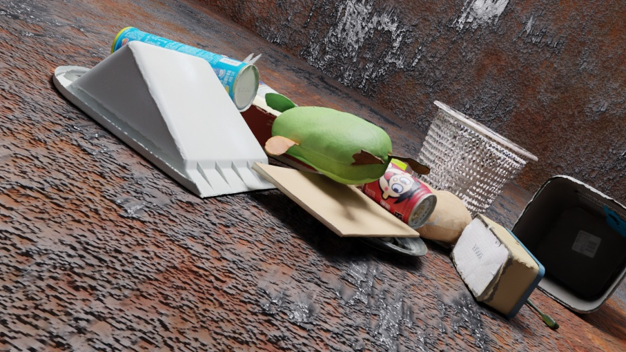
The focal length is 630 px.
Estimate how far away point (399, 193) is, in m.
0.876
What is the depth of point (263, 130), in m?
0.951
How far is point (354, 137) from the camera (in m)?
0.818
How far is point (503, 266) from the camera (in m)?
0.858
